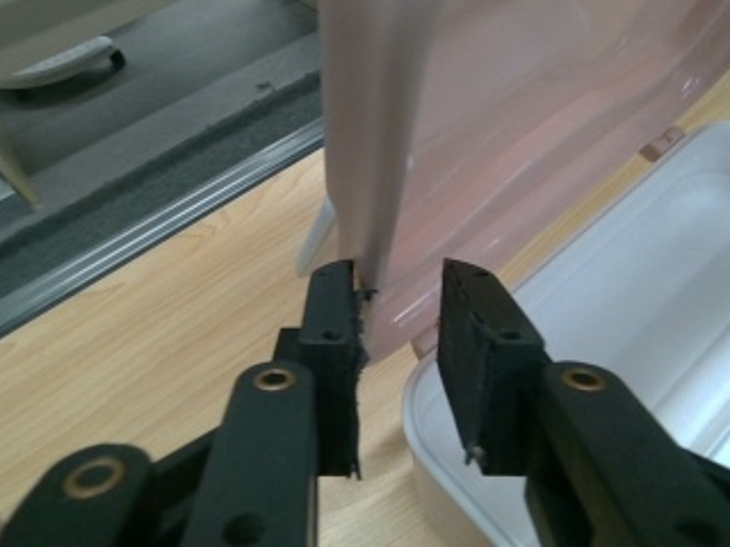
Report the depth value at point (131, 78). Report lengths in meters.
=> 1.631 m
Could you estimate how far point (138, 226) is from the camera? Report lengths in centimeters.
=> 124.2 cm
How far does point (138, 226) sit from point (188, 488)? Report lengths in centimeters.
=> 130.7 cm
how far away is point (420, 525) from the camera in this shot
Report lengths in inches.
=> 10.3 in
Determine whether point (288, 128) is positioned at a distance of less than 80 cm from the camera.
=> no
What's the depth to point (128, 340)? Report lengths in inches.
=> 13.6 in
